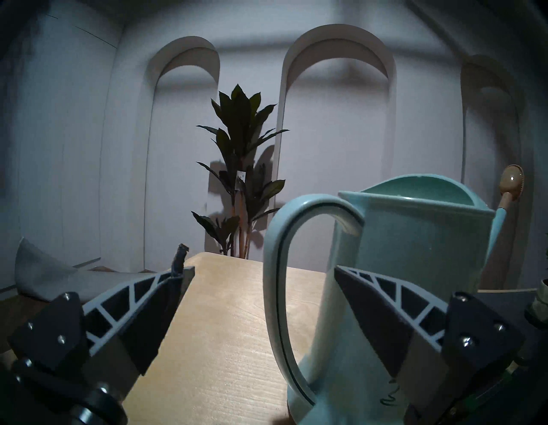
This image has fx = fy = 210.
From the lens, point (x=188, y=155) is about 1.80 m away.
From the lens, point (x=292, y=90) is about 1.58 m away.
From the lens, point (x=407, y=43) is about 1.18 m away.
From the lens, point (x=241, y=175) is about 1.36 m away.
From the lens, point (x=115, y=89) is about 1.74 m away.
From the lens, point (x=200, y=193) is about 1.80 m away.
